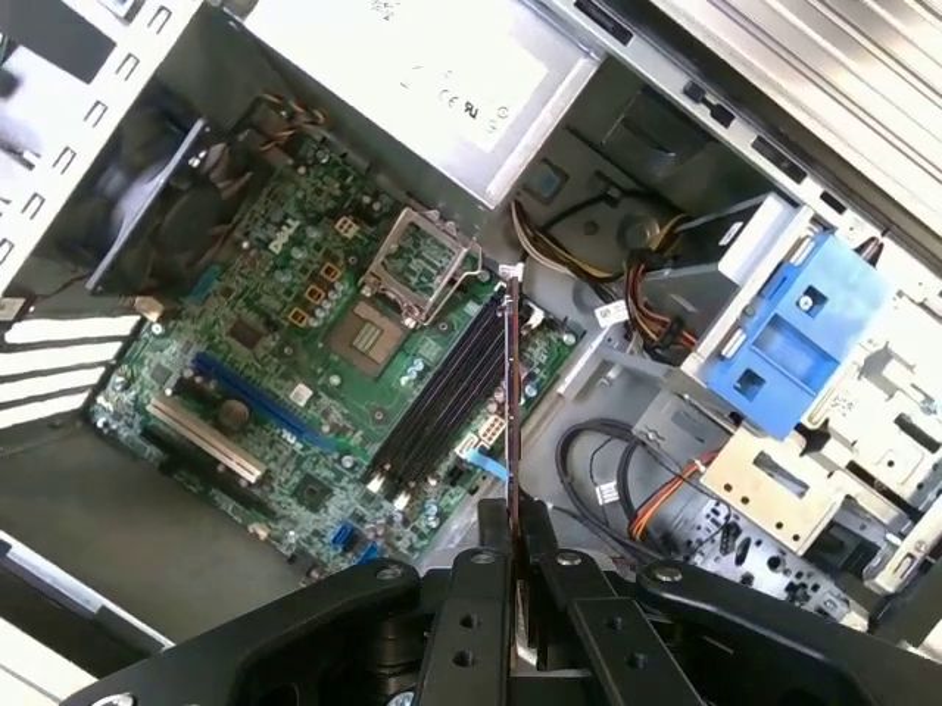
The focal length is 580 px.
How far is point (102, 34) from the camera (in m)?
0.320
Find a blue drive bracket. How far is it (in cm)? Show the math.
Pixel: (816, 308)
Edges: (739, 410), (855, 255)
Span in the image = sqrt((855 - 739)^2 + (410 - 255)^2) = 194 px
Real span: about 8.1 cm
Depth = focal length * real span / span in the image = 580 * 8.1 / 194 = 24.2 cm
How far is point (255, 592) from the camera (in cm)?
35.4
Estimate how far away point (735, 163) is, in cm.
25.4
